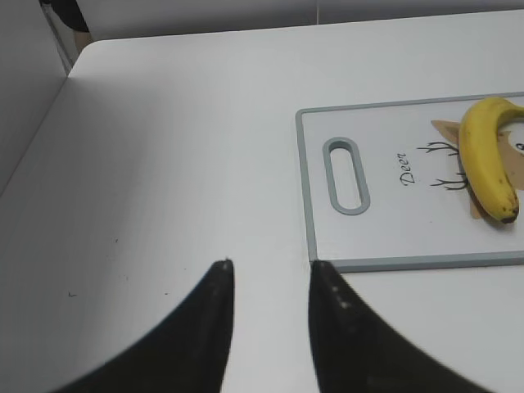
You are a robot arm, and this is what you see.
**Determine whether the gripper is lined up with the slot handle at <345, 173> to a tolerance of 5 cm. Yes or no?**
No

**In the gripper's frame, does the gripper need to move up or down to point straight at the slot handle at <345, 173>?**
Down

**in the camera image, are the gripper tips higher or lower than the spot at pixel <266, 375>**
Higher

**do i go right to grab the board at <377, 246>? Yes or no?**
Yes

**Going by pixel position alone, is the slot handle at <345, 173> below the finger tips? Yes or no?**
No

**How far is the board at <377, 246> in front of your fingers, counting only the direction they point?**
23.5 cm

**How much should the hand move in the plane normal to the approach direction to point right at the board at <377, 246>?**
10.2 cm right and 11.6 cm down

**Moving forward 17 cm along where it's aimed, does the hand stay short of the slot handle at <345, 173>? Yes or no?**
Yes

